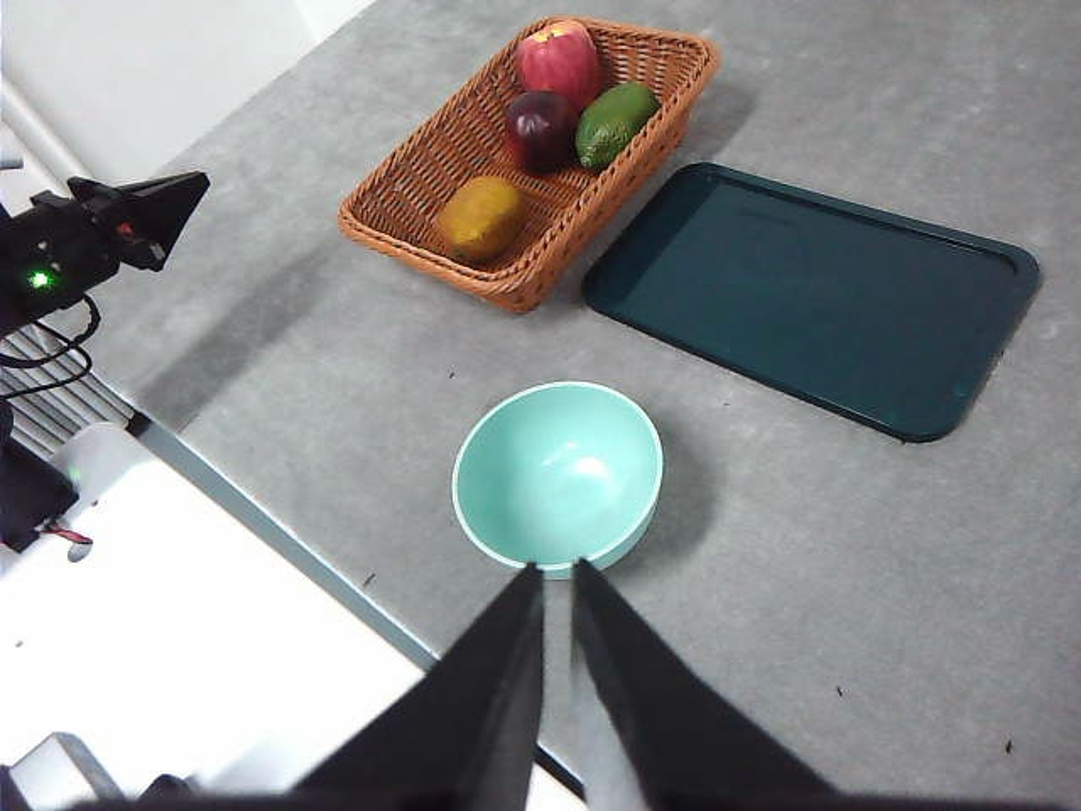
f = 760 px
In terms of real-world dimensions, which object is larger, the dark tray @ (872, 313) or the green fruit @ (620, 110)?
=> The dark tray
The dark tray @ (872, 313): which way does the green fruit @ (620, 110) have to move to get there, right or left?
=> Right
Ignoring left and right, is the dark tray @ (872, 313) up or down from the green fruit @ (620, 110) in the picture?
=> Down
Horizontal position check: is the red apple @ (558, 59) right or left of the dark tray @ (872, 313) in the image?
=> Left
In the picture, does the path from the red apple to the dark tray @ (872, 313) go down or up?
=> Down
